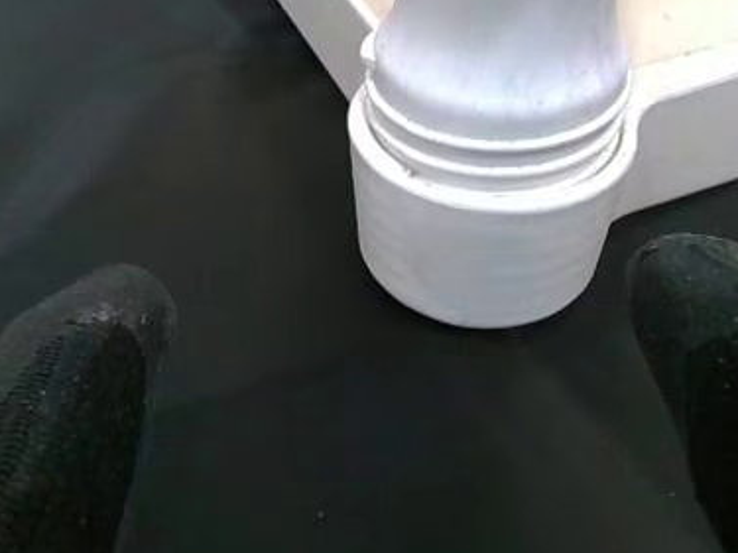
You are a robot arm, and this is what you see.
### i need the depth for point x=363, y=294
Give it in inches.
7.5

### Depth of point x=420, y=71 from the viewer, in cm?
14.9

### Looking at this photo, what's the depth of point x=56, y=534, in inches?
2.6

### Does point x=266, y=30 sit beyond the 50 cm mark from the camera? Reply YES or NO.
NO

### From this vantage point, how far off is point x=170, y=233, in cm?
20.4

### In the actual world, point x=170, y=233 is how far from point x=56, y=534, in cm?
14.4

